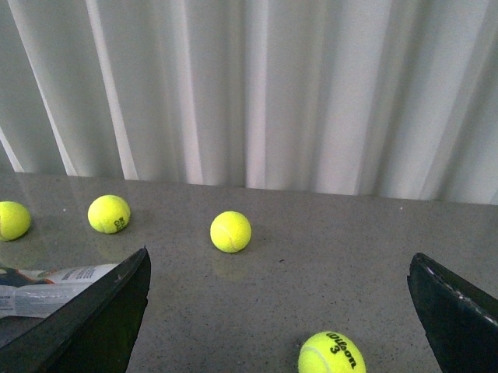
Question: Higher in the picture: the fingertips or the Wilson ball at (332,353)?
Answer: the fingertips

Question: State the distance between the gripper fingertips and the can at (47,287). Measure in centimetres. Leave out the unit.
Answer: 38.0

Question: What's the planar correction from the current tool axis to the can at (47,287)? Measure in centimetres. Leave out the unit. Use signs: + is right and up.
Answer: -25.2, -21.6

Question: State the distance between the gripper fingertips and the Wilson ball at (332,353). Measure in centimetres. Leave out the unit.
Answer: 26.2

